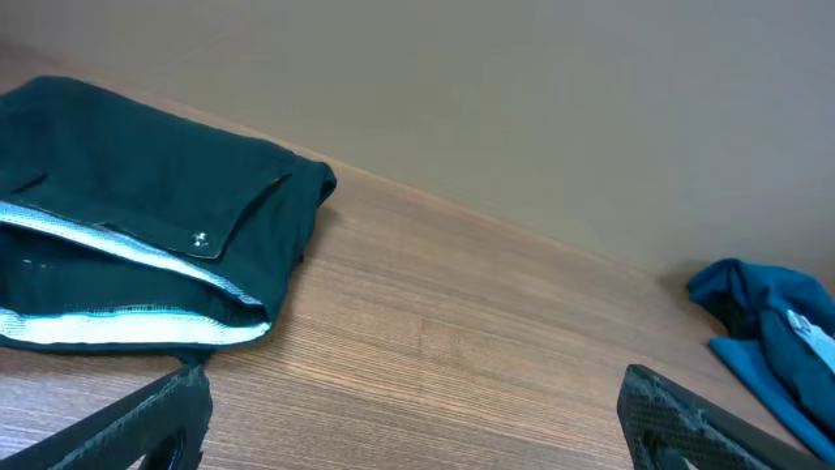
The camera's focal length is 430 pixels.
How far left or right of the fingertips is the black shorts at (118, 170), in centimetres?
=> That's 23 centimetres left.
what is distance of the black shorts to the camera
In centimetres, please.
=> It's about 32 centimetres away.
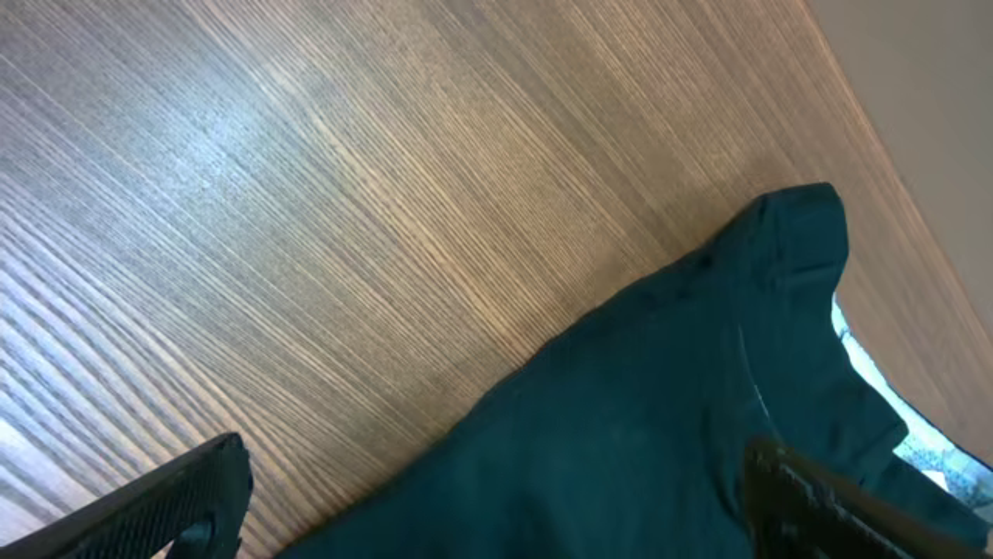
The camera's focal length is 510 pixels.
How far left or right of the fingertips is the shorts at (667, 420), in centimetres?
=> That's 12 centimetres right.
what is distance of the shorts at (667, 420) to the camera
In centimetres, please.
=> It's about 35 centimetres away.
